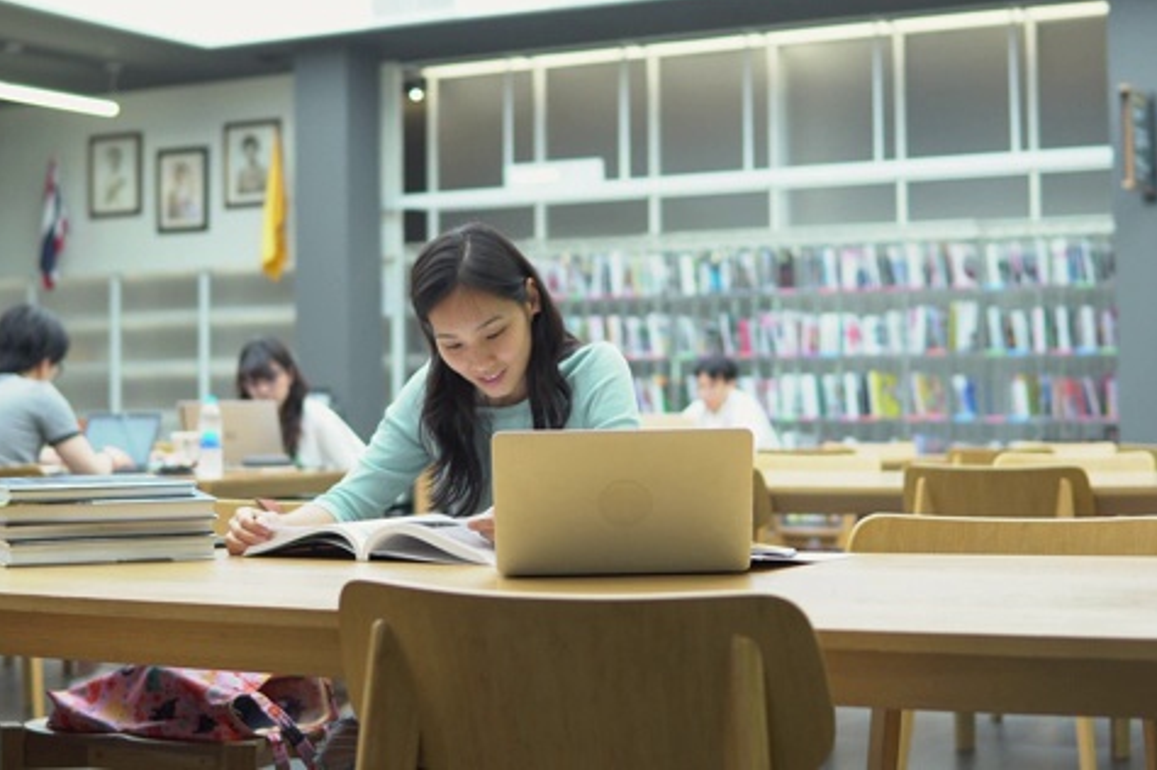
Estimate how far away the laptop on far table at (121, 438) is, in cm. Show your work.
Edge pixels: (84, 433), (161, 433)
Physical size ≈ 33.6 cm
Size in pixels = 161 - 84 = 77 px
Focal length ≈ 1780 px
Distance = focal length × physical size / size in pixels = 1780 × 33.6 / 77 = 776.7 cm
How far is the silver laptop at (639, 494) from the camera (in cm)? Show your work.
Edge pixels: (493, 505), (753, 499)
Physical size ≈ 30.7 cm
Size in pixels = √((753 - 493)² + (505 - 499)²) = 260 px
Distance = focal length × physical size / size in pixels = 1780 × 30.7 / 260 = 210.2 cm
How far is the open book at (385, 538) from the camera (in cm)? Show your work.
Edge pixels: (247, 548), (495, 558)
Physical size ≈ 33.8 cm
Size in pixels = √((495 - 247)² + (558 - 548)²) = 248 px
Distance = focal length × physical size / size in pixels = 1780 × 33.8 / 248 = 242.6 cm
